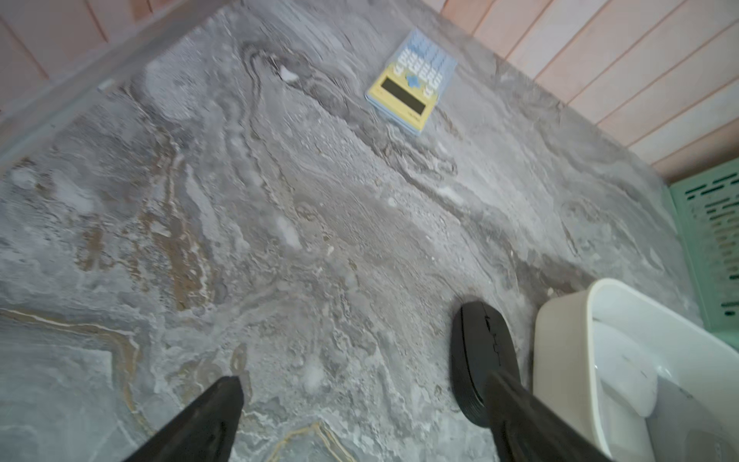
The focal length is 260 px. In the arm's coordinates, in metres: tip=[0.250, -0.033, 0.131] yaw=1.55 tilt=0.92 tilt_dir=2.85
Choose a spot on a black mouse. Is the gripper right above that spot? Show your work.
Black mouse: at (478, 347)
Where the gripper would land: (313, 368)
Error right in the picture ≈ 0.137 m
Error up in the picture ≈ 0.014 m
Picture right, in the arm's axes = (cos(yaw), sin(yaw)) = (cos(1.55), sin(1.55)) = (0.021, 1.000)
Picture up, in the arm's axes = (-sin(yaw), cos(yaw)) = (-1.000, 0.021)
Move = error right × picture right + error up × picture up = 0.137 × (0.021, 1.000) + 0.014 × (-1.000, 0.021) = (-0.011, 0.137) m
Target = tip + move = (0.250, -0.033) + (-0.011, 0.137) = (0.239, 0.104) m
Distance to move = √((-0.011)² + 0.137²) = 0.137 m
Lined up (within 0.02 m)? 0.137 ≥ 0.02, so no
